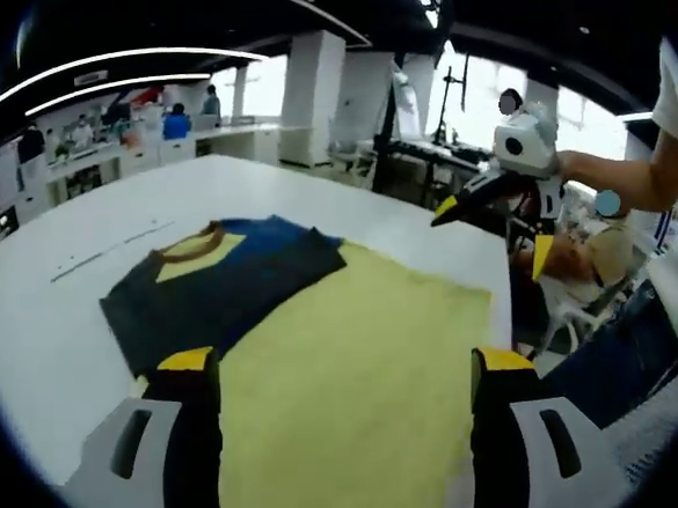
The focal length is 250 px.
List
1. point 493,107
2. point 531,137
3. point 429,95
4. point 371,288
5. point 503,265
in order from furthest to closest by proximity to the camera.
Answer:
1. point 429,95
2. point 493,107
3. point 503,265
4. point 371,288
5. point 531,137

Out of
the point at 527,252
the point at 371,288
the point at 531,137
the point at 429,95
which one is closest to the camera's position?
the point at 531,137

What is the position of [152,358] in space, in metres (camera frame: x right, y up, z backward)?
(-0.175, -0.098, -0.165)

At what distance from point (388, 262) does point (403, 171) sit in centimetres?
201.5

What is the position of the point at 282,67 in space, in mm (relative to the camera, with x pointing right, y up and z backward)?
(-1209, 3869, -3938)

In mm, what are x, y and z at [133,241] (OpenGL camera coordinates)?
(-364, 20, -323)

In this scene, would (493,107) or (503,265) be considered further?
(493,107)

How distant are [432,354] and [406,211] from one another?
0.396 m

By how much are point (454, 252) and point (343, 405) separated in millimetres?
335

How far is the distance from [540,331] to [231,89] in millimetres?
6721

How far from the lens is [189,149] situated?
1.897 m

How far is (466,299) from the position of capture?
11.67 inches

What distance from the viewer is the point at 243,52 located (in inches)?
143.52

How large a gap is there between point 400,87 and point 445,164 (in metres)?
0.308

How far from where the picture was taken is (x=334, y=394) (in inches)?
6.98

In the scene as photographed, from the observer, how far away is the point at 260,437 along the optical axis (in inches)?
5.31

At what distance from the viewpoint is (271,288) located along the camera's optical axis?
0.276 meters

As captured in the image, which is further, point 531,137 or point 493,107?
point 493,107

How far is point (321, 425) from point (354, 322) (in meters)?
0.118

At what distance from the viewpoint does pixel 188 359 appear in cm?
8.5

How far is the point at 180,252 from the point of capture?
30.9cm

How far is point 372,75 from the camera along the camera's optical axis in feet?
11.924

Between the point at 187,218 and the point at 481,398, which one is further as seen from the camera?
the point at 187,218
